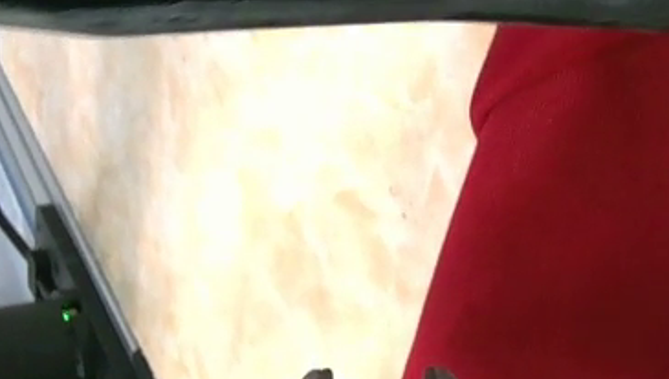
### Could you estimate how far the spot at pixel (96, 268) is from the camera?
17.5 in

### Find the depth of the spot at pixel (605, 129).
5.3 in

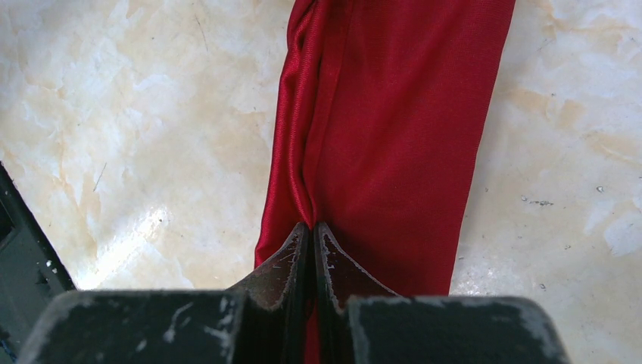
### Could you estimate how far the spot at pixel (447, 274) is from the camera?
5.4 in

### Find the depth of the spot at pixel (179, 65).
6.8 in

